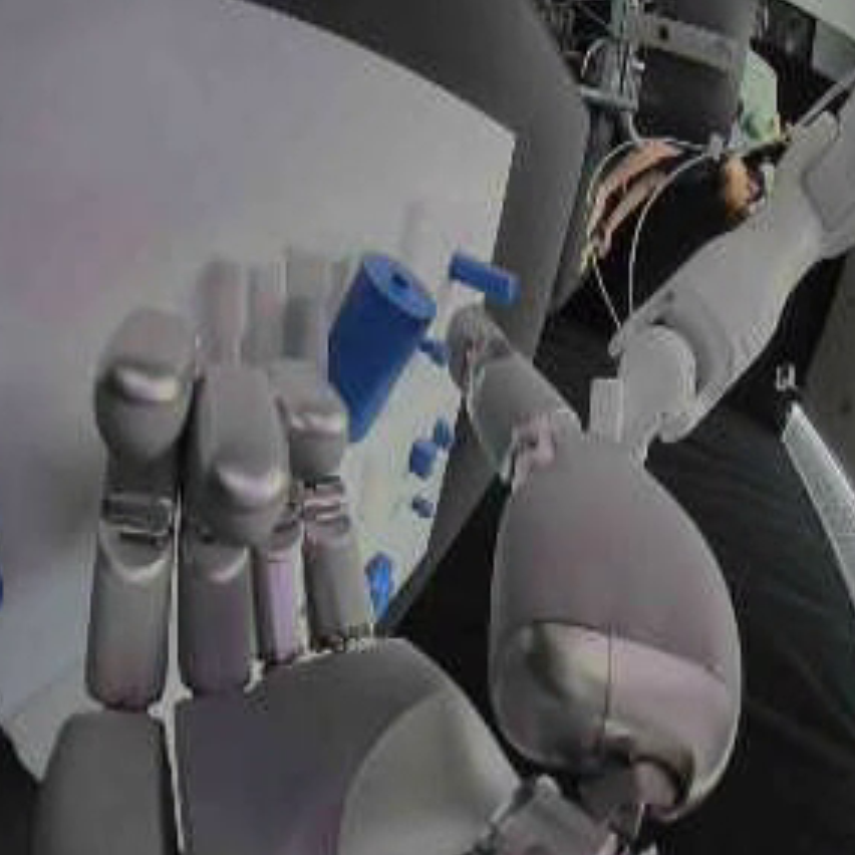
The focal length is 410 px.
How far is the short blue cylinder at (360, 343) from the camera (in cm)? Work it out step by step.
Real size ≈ 3.1 cm
Edges: (331, 329), (404, 365)
Apparent size = sqrt((404 - 331)^2 + (365 - 329)^2) = 81 px
Distance = focal length * real size / apparent size = 410 * 3.1 / 81 = 15.7 cm
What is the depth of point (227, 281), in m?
0.128
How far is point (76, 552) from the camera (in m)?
0.106
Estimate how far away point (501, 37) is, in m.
0.231
